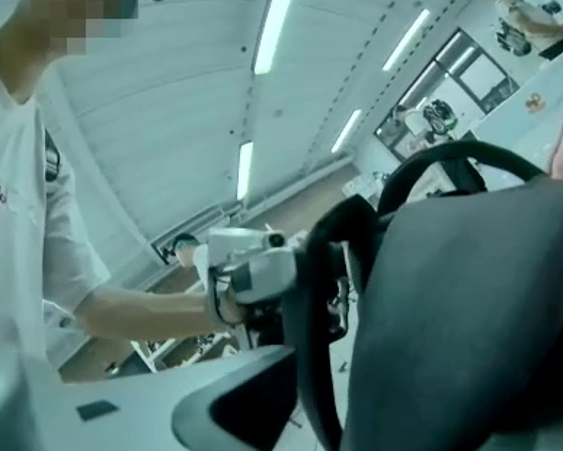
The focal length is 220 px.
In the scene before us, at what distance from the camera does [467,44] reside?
268.5 cm

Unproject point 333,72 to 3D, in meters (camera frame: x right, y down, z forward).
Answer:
(0.709, -2.554, 3.207)

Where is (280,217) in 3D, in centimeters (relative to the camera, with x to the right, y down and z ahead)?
(-3.7, -18.2, 513.9)

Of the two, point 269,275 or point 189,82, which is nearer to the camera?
point 269,275

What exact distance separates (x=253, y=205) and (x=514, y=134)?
4.581 metres

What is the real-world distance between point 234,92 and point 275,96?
2.328 ft

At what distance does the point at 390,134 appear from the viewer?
4.718m

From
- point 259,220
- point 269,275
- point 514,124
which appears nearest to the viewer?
point 269,275

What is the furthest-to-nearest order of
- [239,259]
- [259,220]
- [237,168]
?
1. [259,220]
2. [237,168]
3. [239,259]

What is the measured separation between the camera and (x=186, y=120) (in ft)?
8.107

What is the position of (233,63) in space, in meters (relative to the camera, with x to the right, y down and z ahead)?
(-0.608, -1.717, 2.185)

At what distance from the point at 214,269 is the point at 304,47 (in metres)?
3.252

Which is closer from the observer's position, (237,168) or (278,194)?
(237,168)

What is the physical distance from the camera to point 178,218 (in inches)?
154.18

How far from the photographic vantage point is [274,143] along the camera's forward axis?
404.2 centimetres

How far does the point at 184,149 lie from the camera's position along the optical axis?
2809 mm

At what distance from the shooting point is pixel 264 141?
3.801 m

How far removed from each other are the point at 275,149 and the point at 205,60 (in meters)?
2.370

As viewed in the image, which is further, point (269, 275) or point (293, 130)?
point (293, 130)

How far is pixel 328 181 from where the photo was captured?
5.707 meters

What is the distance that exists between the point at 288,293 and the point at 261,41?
2.299 m

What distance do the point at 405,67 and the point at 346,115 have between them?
1942 millimetres

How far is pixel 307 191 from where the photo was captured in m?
5.522
